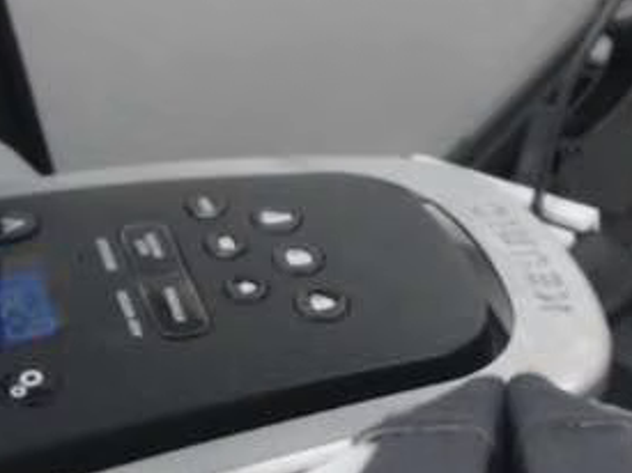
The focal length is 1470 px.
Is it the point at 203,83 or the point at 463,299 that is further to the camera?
the point at 203,83

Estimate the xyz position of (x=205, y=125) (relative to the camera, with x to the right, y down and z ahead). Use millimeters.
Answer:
(-44, -45, 613)

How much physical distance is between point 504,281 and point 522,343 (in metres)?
0.022

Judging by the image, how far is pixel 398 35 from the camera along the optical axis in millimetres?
700

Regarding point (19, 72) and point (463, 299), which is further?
point (19, 72)

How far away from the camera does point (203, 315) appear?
0.294 metres

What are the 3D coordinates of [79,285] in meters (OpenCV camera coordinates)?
(-0.047, 0.010, 0.302)

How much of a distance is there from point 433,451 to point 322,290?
206mm

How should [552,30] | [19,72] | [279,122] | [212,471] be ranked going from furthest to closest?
[552,30], [279,122], [19,72], [212,471]

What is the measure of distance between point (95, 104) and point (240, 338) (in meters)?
0.284

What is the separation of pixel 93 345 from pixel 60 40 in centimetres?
26.5

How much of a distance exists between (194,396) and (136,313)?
0.026 m

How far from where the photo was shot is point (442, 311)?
0.302 meters

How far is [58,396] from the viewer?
27.6 centimetres

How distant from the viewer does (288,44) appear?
636mm

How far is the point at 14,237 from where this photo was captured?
1.028 feet

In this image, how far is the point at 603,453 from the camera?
0.306 ft

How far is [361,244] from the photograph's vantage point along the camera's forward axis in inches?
12.53

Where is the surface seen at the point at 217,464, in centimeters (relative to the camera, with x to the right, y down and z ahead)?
(-1.8, 4.2, 26.9)

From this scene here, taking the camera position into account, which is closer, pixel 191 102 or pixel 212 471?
pixel 212 471

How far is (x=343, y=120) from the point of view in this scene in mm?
688

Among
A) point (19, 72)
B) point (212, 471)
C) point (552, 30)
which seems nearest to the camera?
point (212, 471)

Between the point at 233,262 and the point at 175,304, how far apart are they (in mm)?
19
